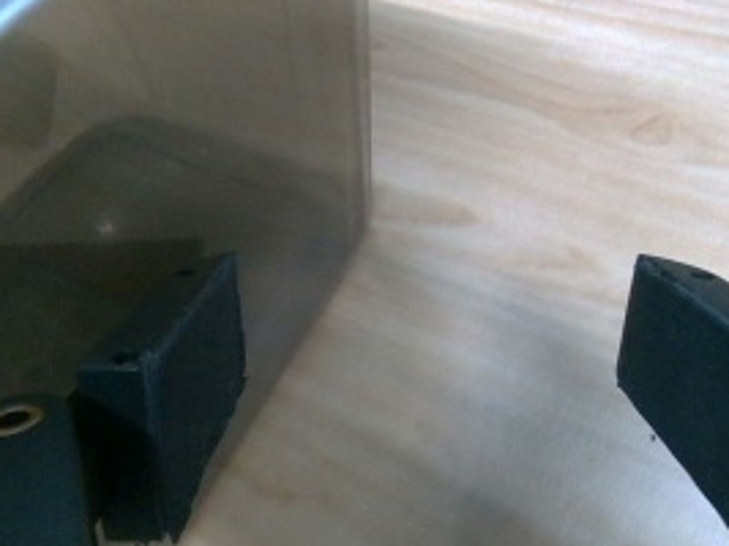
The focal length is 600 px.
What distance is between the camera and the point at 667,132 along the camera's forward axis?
19.0 cm

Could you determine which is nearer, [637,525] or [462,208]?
[637,525]

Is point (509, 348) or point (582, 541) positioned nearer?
point (582, 541)

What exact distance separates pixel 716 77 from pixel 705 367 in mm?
162

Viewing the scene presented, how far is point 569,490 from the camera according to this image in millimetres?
134

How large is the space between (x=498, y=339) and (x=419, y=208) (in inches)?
1.96

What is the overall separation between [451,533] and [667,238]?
102 millimetres

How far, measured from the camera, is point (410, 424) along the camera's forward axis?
0.147m

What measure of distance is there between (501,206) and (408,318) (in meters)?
0.048

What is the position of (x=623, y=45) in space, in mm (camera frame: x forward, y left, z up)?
(215, -96, 84)

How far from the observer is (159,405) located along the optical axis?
0.070 meters

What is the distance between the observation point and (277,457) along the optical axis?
0.146 meters

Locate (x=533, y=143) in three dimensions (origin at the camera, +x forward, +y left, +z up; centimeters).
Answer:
(19.3, -5.6, 4.3)

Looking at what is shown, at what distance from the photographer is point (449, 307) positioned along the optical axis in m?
0.164

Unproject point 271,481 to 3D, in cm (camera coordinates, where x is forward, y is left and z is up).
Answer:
(14.3, 2.2, -5.0)

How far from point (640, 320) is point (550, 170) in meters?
0.097

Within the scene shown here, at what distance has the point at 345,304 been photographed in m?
0.168

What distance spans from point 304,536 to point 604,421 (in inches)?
2.97

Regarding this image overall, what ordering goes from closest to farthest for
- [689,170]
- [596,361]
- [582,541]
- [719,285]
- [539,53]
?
1. [719,285]
2. [582,541]
3. [596,361]
4. [689,170]
5. [539,53]

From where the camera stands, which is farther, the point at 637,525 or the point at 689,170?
the point at 689,170

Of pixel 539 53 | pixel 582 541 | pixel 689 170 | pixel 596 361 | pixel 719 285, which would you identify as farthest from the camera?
pixel 539 53

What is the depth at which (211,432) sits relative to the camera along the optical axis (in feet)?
0.282

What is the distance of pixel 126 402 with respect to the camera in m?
0.068
